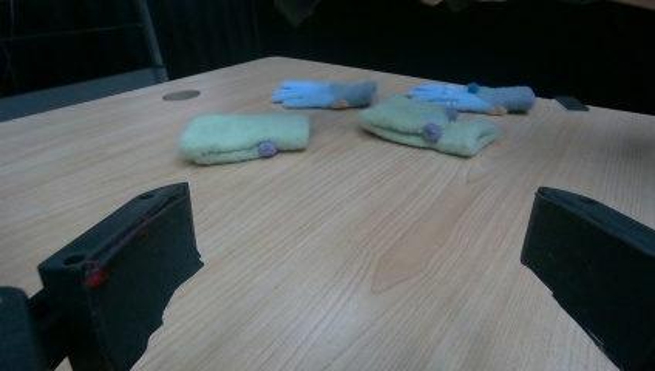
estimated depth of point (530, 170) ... 26.1 centimetres.
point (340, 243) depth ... 19.7 centimetres.
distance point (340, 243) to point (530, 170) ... 17.0 centimetres.
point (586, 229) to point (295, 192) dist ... 19.0 centimetres.
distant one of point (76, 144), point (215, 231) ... Point (76, 144).
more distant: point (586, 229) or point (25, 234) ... Point (25, 234).
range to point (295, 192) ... 24.4 centimetres.
